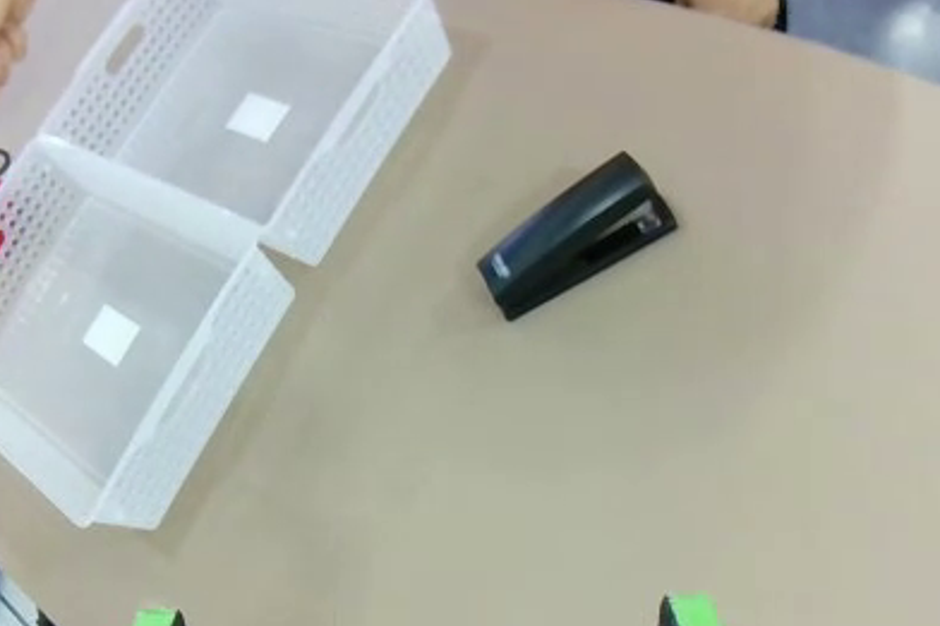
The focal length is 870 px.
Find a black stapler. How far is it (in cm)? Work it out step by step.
Pixel: (610, 214)
Edges: (493, 293), (652, 187)
Size in pixels = sqrt((652 - 493)**2 + (293 - 187)**2) = 191 px
True size ~ 11.0 cm
Depth = focal length * true size / size in pixels = 870 * 11.0 / 191 = 50.1 cm
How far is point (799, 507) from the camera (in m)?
0.425
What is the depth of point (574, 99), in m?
0.563
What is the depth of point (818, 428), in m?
0.434
